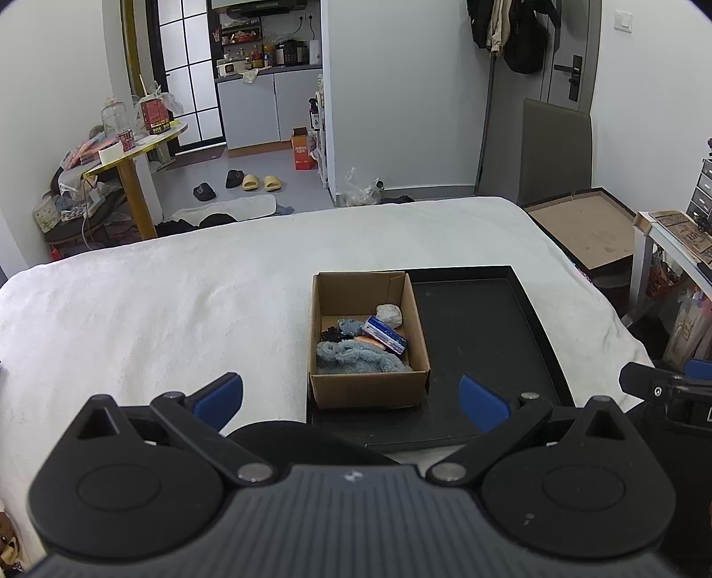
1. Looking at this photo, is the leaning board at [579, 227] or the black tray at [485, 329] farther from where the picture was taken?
The leaning board.
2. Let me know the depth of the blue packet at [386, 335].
48.5 cm.
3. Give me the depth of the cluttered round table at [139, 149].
81.8 cm.
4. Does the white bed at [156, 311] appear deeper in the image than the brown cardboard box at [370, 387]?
Yes.
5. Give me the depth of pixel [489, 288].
63.0 cm.
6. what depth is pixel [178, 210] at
190.1 cm.
